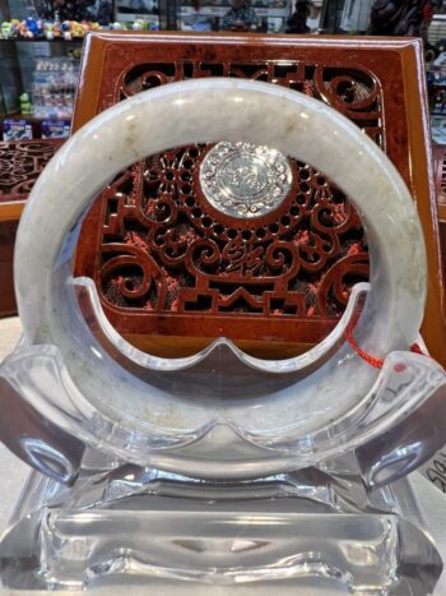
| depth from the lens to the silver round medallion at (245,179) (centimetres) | 23 |
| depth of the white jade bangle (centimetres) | 16 |
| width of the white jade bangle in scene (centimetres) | 7 |
